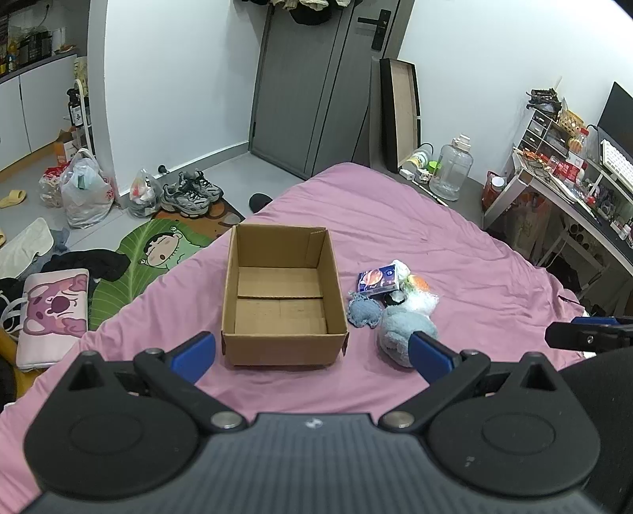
Q: how far away is the pink bed at (435, 237) from the camera in this shot
[a] 123.3 inches
[b] 57.8 inches
[c] 27.1 inches
[d] 263.0 inches
A: [c]
Q: How far is the point at (225, 396) away from the pink bed at (435, 237)?
[a] 23.2 inches
[b] 33.7 inches
A: [a]
Q: Which lies at the greater depth: the cardboard box at (283, 294) or the point at (481, 68)?
[a] the cardboard box at (283, 294)
[b] the point at (481, 68)
A: [b]
